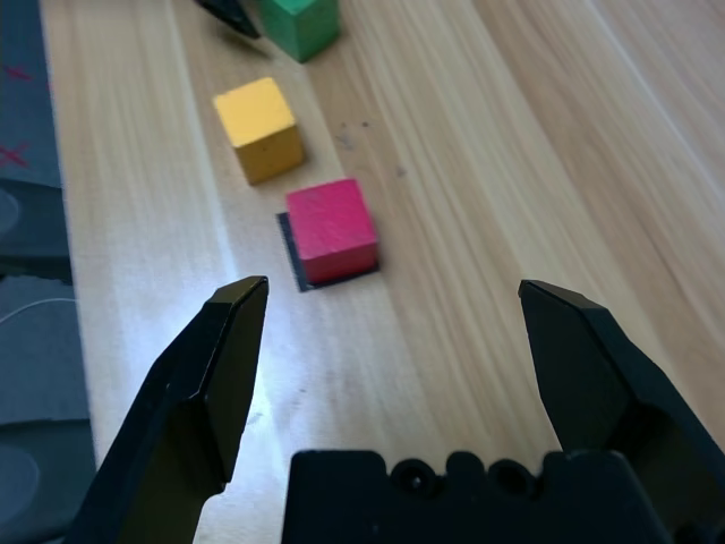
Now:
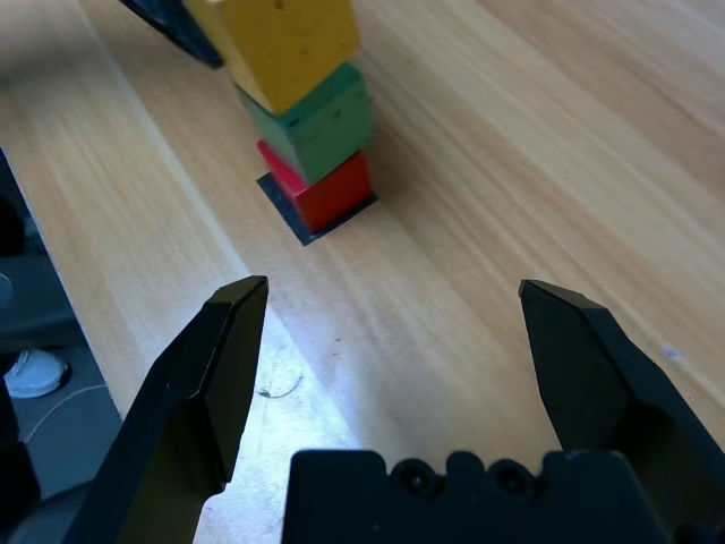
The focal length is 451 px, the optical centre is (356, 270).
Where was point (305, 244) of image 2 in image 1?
[301, 291]
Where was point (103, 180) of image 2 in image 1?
[136, 164]
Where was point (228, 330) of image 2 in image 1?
on the gripper
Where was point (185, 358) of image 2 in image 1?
on the gripper
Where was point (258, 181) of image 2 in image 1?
[278, 216]
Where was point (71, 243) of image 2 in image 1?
[90, 215]
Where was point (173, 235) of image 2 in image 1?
[186, 240]
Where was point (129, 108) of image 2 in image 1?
[180, 99]
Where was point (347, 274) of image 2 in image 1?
[329, 332]
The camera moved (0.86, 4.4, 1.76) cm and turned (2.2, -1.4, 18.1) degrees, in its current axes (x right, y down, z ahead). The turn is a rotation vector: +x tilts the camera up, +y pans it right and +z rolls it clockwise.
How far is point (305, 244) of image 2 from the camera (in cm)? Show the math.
Same point in image 1: (301, 291)
Lens distortion: small
Corrected for the turn = (301, 291) rotated by (-2.2, 1.4, -18.1) degrees = (324, 322)
Disparity in y = 322 - 244 = 78 px
Pixels from centre = 322 - 270 = 52 px
Depth = (focal length * move down - pixels from centre * move ahead) / disparity = (451 * 4.4 - 52 * 1.76) / 78 = (1984.4 - 91.52) / 78 = 1892.88 / 78 = 24.3 cm
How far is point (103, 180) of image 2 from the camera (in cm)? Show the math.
Same point in image 1: (136, 164)
Lens distortion: small
Corrected for the turn = (136, 164) rotated by (-2.2, 1.4, -18.1) degrees = (132, 253)
Disparity in y = 253 - 180 = 73 px
Pixels from centre = 253 - 270 = -17 px
Depth = (focal length * move down - pixels from centre * move ahead) / disparity = (451 * 4.4 - (-17) * 1.76) / 73 = (1984.4 - (-29.92)) / 73 = 2014.32 / 73 = 27.6 cm
